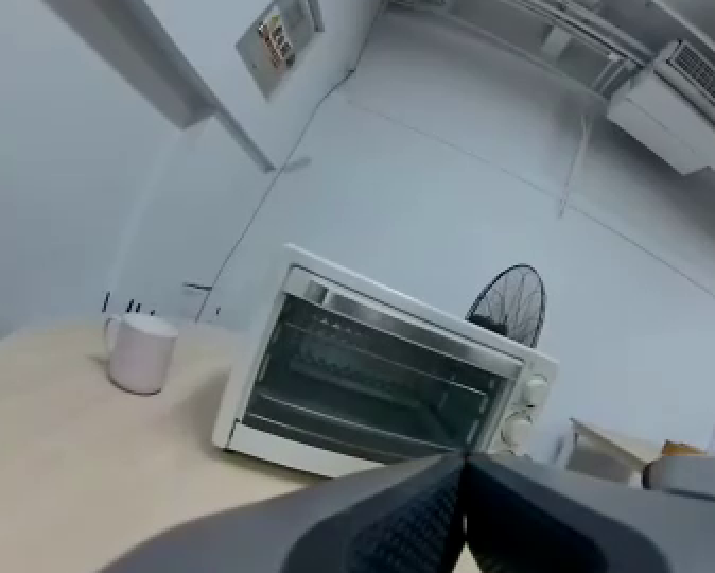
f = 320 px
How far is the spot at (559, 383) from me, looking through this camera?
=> 169 centimeters.
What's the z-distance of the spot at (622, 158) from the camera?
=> 173 centimeters.
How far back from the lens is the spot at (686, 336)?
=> 157 centimeters.
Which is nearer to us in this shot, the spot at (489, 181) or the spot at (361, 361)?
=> The spot at (361, 361).
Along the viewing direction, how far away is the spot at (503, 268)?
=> 179 centimeters.
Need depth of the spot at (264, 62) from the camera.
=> 135 centimeters.
